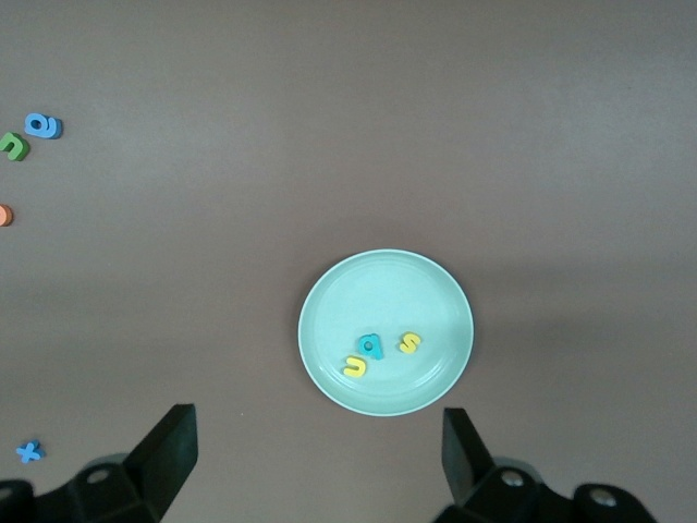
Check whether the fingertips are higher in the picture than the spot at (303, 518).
Yes.
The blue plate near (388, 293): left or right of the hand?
Right.
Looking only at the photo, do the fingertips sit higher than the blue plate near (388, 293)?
No.
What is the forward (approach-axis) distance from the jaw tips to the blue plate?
327 mm.
